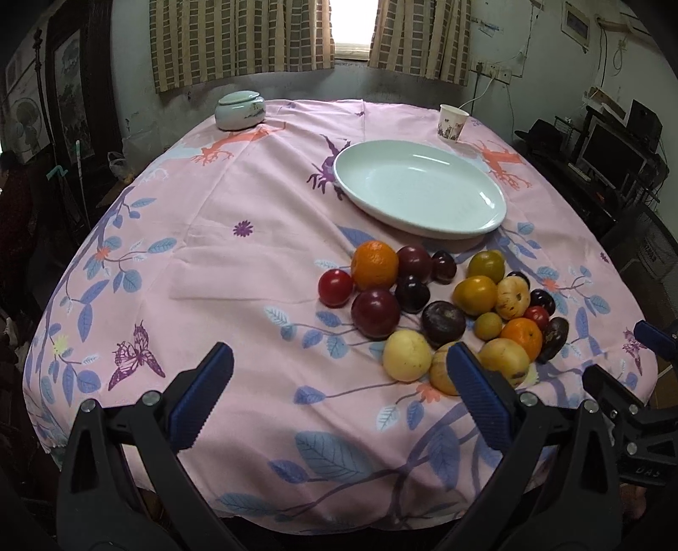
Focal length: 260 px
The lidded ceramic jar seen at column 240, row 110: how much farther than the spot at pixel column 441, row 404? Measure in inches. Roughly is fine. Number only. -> 14
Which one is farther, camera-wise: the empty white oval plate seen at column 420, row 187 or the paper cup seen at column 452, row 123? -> paper cup
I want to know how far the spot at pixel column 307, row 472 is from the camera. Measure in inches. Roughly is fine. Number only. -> 5
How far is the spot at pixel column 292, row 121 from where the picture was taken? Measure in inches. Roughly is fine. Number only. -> 22
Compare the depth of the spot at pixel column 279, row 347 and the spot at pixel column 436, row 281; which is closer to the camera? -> spot at pixel column 279, row 347
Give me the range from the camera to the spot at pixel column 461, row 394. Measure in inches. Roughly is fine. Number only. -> 4
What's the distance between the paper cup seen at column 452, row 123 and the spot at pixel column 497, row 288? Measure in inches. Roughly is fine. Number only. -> 18
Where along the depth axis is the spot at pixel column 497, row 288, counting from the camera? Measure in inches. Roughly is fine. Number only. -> 9
